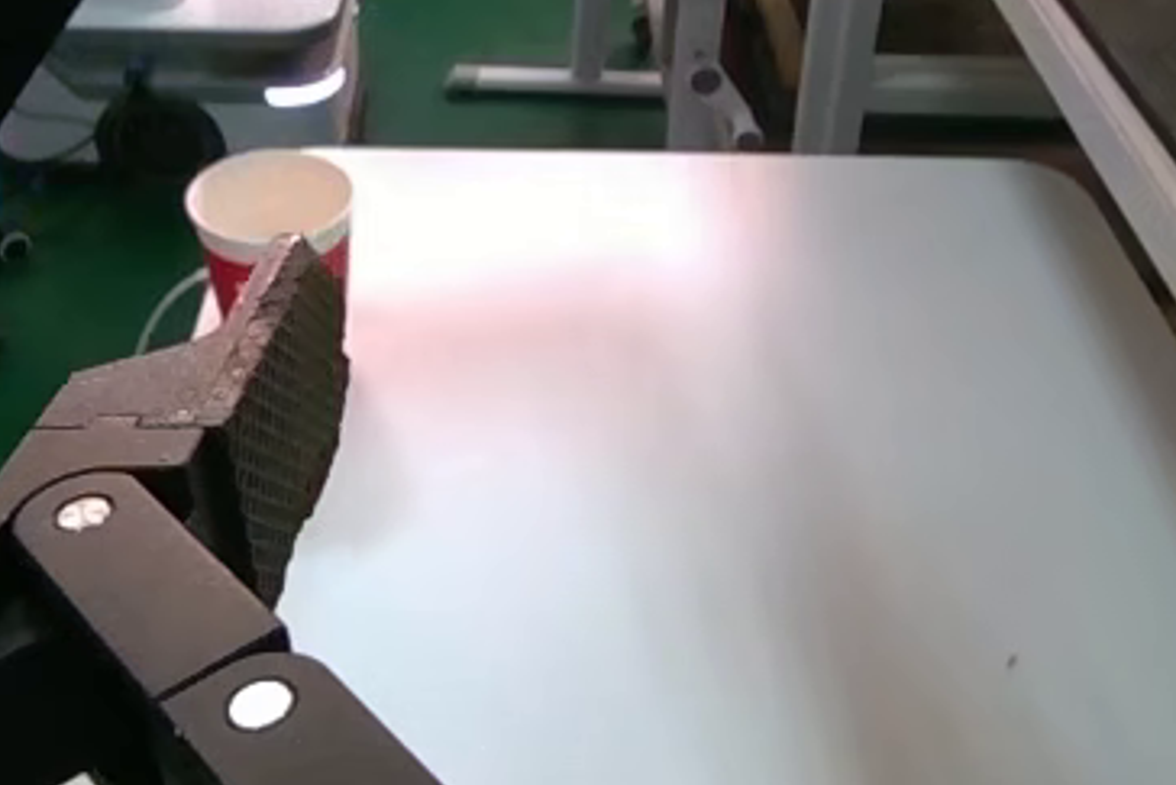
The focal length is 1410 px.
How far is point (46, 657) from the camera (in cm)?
9.6
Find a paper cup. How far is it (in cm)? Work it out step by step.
Position in the image: (263, 195)
Edge pixels: (201, 241), (351, 203)
Size in pixels = √((351 - 201)² + (241 - 203)²) = 155 px
Actual size ≈ 7.7 cm
Depth = focal length · actual size / size in pixels = 1410 · 7.7 / 155 = 70.0 cm
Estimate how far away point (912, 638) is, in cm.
63.3
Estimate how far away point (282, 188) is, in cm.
74.4
